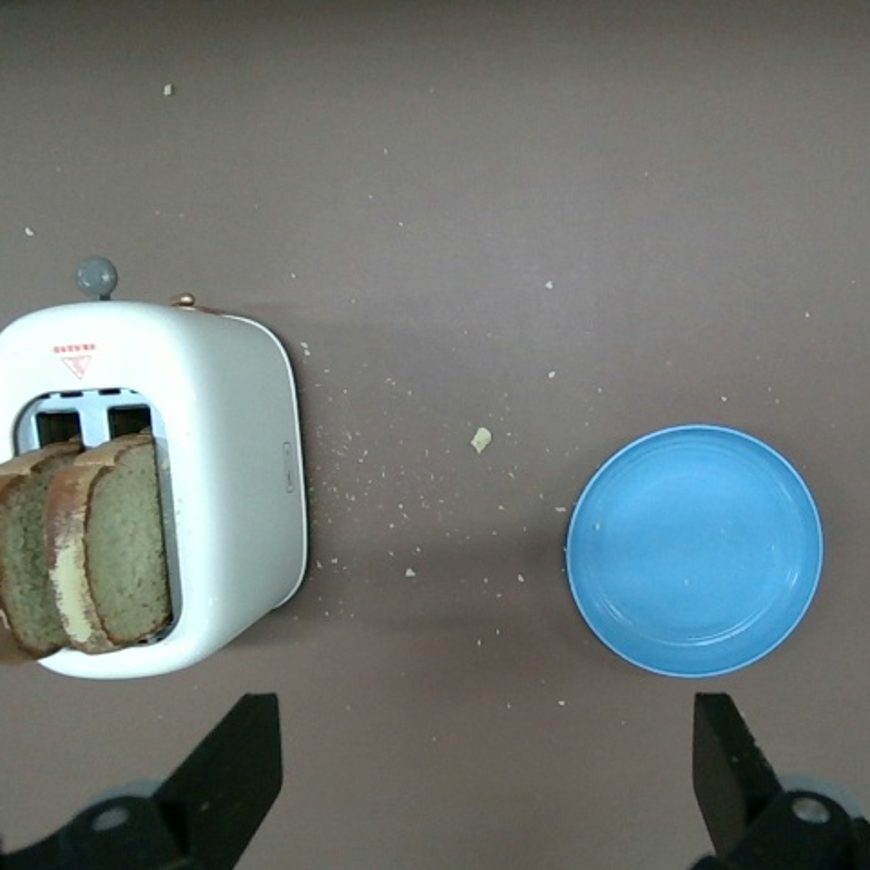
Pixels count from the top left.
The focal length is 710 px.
How far am I from the blue plate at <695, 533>, measured at the fingertips?

Roughly 417 millimeters.

Is the toaster less than 150 millimeters from where the fingers end? (yes/no)

No.

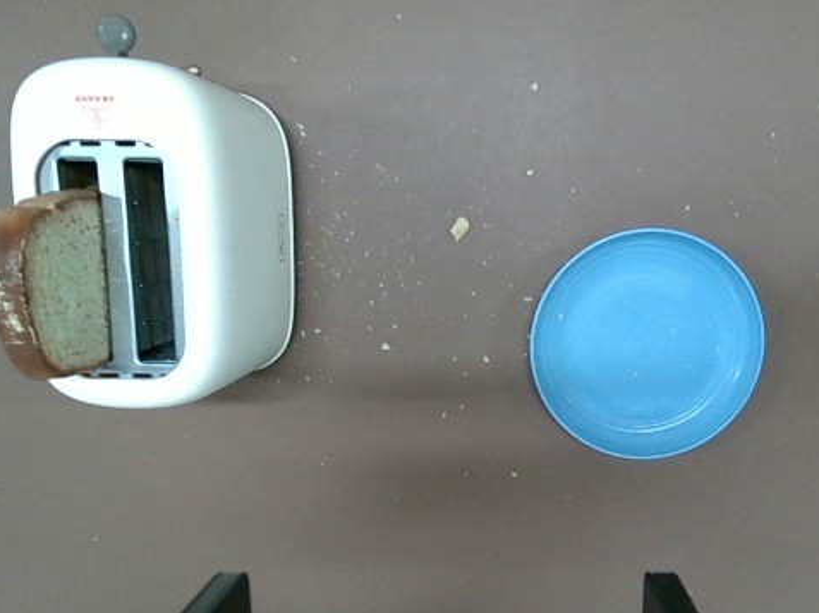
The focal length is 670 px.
How far am I from the blue plate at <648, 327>, measured at the fingertips?

Roughly 443 millimeters.

Is the toaster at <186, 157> less than 200 millimeters from where the fingers end? (yes/no)

No.

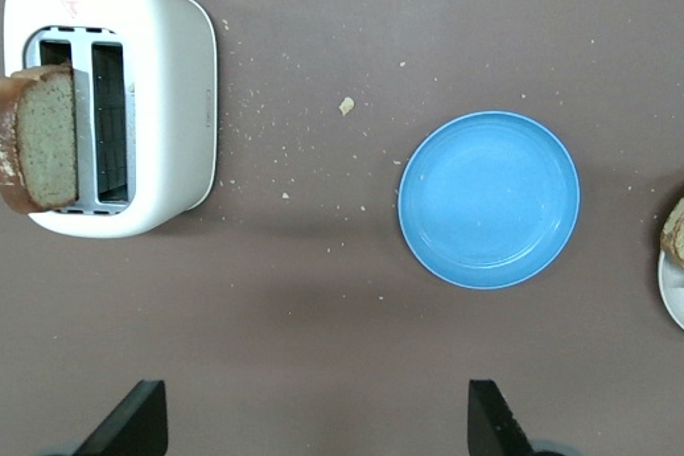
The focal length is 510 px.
How far am I from the blue plate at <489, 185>, measured at the fingertips?

Roughly 446 millimeters.

Is the slice at <32, 139> less than 500 millimeters from where the fingers end? (yes/no)

Yes.

